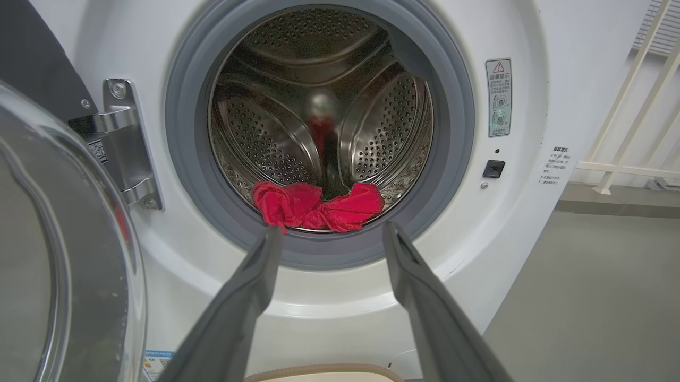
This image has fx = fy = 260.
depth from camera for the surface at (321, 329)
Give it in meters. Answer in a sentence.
It's roughly 0.377 m from the lens.

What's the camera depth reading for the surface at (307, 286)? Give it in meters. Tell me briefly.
Maybe 0.356 m.

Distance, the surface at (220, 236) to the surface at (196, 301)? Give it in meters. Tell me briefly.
approx 0.099 m

